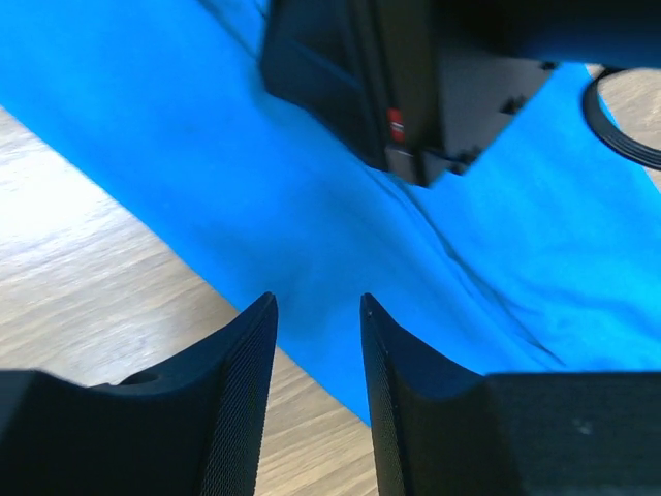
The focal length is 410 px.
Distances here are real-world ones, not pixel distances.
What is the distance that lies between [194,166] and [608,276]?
0.231m

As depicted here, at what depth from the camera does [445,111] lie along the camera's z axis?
0.251 feet

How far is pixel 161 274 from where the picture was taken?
17.6 cm

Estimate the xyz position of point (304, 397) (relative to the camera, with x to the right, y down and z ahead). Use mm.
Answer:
(-15, 73, 206)

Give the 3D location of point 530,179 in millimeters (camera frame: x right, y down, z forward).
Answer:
(103, -39, 210)

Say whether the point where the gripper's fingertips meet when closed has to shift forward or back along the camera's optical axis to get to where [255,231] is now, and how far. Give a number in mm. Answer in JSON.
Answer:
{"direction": "forward", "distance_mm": 28}

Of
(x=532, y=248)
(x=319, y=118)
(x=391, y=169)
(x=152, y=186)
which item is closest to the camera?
(x=391, y=169)

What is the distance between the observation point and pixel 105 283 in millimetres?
172

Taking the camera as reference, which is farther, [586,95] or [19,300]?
[586,95]

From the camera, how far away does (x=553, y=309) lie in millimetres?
224

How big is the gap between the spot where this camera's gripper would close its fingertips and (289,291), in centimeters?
4.1

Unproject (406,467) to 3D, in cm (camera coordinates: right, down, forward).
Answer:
(1.2, 3.5, 6.5)

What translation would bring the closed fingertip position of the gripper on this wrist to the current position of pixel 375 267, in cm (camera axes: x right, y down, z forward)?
(2.6, -1.0, 4.8)

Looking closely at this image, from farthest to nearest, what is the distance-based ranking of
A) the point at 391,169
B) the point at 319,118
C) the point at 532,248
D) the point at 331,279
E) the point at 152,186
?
1. the point at 532,248
2. the point at 331,279
3. the point at 152,186
4. the point at 319,118
5. the point at 391,169

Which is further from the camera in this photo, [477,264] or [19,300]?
[477,264]

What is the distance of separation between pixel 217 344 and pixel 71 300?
112 millimetres

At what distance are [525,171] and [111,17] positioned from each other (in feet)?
0.643

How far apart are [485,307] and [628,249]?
0.096 m

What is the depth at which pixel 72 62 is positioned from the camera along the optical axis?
148 mm

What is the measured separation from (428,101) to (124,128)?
0.130m

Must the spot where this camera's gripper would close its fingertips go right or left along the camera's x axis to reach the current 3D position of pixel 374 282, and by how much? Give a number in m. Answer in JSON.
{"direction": "right", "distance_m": 0.026}

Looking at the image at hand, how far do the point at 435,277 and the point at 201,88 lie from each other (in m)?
0.138

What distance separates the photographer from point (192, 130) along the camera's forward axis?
0.163m

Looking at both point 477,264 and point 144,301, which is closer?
point 144,301

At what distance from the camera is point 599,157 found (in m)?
0.218

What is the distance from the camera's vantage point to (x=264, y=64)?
14.0 cm

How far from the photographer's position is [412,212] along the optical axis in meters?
0.194
